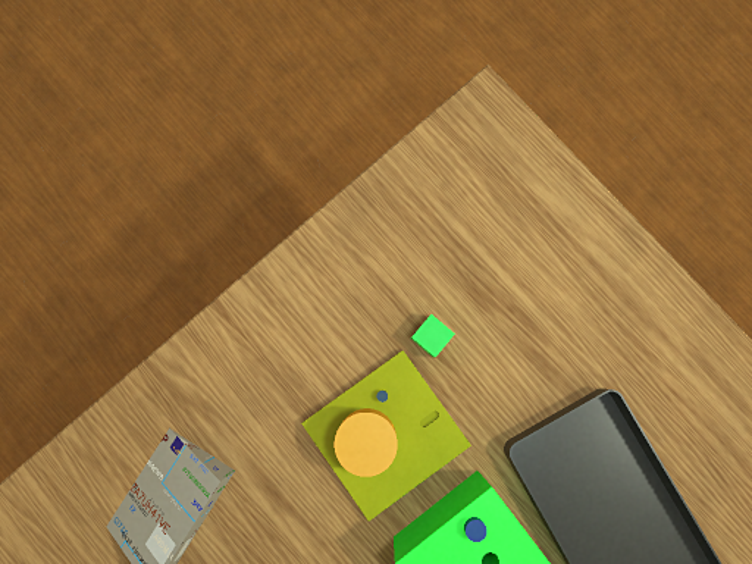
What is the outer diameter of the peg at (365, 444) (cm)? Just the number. 5.1
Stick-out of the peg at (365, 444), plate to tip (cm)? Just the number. 4.4
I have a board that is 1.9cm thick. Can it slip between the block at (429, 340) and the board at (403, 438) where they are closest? No.
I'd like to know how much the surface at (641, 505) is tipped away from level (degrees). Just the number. 0
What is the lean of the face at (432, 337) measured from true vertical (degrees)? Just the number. 90
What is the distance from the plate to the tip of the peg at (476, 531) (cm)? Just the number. 0.9
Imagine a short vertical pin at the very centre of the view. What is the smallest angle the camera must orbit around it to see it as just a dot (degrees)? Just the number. 7
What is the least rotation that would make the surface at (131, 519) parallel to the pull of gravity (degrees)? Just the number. 53
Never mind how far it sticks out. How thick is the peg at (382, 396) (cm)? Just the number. 1.0
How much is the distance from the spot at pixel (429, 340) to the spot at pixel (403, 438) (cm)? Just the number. 8.9
